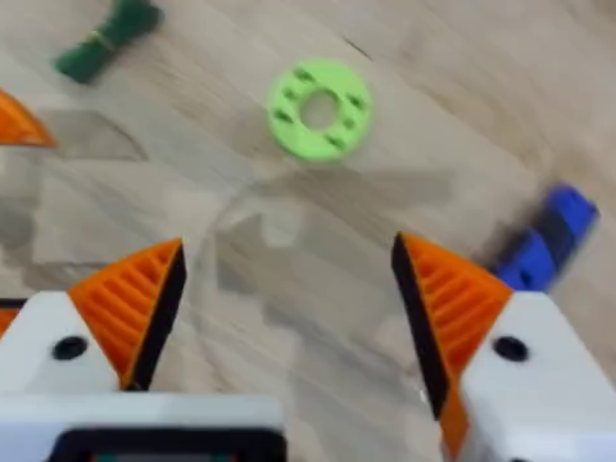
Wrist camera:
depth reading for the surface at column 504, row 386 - 120 millimeters
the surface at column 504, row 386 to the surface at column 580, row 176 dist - 396 millimeters
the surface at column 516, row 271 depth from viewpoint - 415 millimeters
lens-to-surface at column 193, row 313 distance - 436 millimeters
